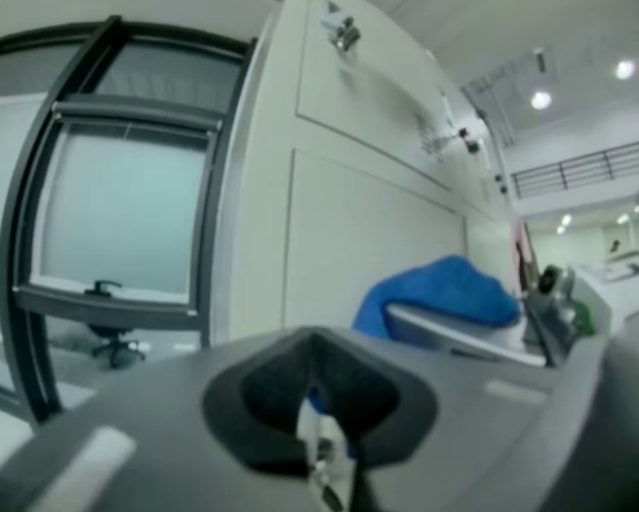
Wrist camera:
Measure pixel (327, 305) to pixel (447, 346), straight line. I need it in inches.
3.0
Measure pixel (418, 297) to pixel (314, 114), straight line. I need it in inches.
6.2
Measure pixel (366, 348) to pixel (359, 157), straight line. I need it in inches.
5.7
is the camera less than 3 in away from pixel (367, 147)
no
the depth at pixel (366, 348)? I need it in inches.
3.3
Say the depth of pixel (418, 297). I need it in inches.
4.9
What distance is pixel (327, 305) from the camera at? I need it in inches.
5.2
